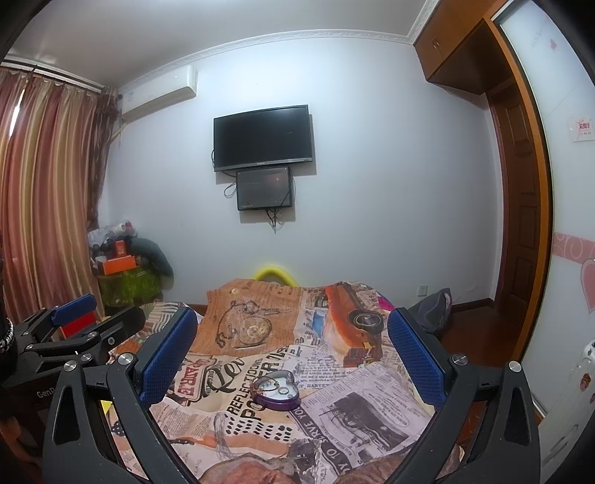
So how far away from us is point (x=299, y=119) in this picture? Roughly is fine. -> 147 cm.
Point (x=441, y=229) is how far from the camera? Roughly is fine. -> 155 cm.
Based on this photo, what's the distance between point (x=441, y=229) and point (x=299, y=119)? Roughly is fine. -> 138 cm.
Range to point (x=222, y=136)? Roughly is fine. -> 153 cm.
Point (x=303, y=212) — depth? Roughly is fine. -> 165 cm.
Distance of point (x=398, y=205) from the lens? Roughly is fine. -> 156 cm.
